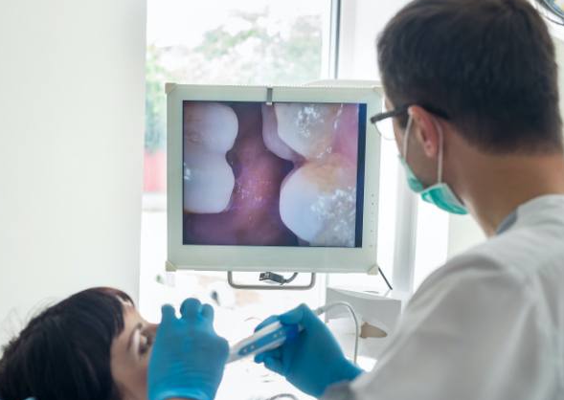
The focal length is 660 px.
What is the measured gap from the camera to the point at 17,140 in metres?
1.67

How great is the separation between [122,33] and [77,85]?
0.19m

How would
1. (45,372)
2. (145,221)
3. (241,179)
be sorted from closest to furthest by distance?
(45,372), (241,179), (145,221)

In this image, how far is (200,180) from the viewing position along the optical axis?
62.6 inches

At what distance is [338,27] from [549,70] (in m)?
1.46

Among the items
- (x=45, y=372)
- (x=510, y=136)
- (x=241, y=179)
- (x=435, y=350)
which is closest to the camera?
(x=435, y=350)

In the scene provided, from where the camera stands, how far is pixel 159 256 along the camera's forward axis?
2.52 metres

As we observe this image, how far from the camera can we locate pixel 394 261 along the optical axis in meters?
2.00

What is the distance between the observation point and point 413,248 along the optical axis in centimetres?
198

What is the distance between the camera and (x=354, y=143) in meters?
1.61

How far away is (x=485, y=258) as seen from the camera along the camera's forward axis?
2.62 ft

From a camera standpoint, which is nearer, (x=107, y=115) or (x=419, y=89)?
(x=419, y=89)

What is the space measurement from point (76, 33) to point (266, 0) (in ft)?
2.91

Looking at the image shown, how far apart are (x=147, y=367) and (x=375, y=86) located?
0.84 meters

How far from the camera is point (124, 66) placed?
1809 mm

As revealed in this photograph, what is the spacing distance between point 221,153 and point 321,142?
24 cm

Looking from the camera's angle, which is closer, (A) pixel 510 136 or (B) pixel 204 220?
(A) pixel 510 136

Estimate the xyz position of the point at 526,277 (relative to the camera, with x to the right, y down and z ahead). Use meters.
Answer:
(0.29, 0.09, 0.77)

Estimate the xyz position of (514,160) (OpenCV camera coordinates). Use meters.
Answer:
(0.33, -0.06, 0.94)

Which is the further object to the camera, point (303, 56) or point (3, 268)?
point (303, 56)

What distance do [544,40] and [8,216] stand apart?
4.31 ft

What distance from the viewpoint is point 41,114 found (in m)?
1.70

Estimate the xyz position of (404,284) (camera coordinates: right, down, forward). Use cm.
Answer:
(37, 26, 200)
